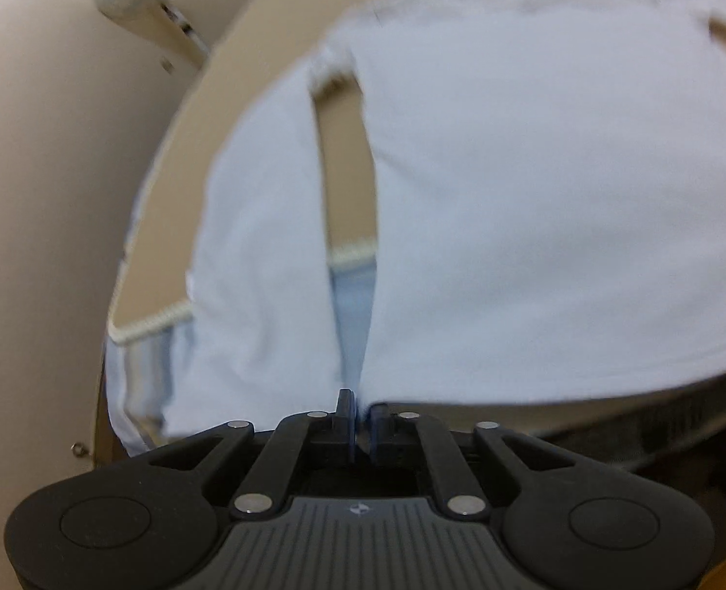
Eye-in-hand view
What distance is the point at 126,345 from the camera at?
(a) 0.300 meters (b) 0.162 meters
a
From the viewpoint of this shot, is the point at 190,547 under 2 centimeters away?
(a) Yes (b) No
b
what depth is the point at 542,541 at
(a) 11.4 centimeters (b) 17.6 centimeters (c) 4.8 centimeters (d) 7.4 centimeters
c
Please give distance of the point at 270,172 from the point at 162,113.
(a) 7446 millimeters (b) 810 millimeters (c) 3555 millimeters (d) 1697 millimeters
d
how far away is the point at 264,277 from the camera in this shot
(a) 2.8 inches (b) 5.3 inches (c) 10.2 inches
c
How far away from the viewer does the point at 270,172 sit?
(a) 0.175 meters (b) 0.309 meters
b
